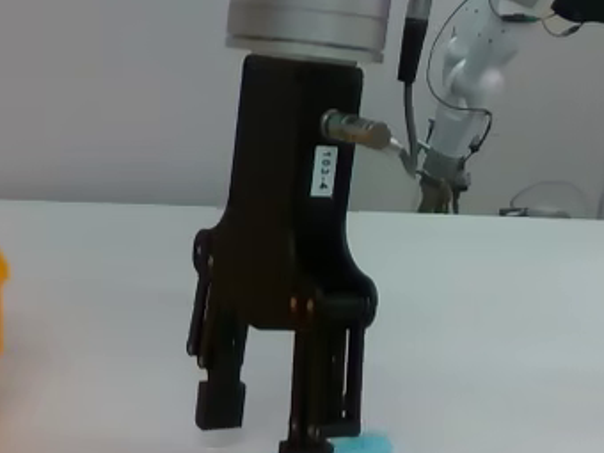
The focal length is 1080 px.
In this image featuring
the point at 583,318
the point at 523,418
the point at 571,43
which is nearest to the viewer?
the point at 523,418

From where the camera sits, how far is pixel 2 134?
80.5 centimetres

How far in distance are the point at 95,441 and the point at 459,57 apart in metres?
1.608

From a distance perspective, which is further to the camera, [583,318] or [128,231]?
[128,231]

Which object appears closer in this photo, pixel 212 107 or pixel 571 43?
pixel 212 107

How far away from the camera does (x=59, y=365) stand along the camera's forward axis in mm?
514

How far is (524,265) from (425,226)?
3.48 inches

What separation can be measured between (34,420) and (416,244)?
11.85 inches

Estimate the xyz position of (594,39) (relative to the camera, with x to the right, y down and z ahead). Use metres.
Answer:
(0.628, -0.406, 2.406)

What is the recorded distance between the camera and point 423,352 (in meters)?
0.537

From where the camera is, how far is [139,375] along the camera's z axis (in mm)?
505

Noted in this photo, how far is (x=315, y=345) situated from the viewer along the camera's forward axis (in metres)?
0.339

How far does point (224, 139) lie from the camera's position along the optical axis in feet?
2.627

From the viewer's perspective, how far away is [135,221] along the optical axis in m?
0.733

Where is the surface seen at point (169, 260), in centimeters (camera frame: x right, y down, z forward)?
(-8.0, 2.1, 65.5)

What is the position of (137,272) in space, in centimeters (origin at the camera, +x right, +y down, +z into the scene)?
(-9.7, 2.8, 63.5)

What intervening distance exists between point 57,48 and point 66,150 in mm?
77

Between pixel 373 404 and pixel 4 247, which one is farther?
pixel 4 247

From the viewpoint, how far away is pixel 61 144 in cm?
80.6

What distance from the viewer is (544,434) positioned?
463 mm

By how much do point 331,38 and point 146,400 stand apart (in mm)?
223

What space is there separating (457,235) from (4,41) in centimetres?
35.8

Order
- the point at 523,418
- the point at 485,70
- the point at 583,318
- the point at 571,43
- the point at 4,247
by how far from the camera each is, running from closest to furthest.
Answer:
the point at 523,418 < the point at 583,318 < the point at 4,247 < the point at 485,70 < the point at 571,43
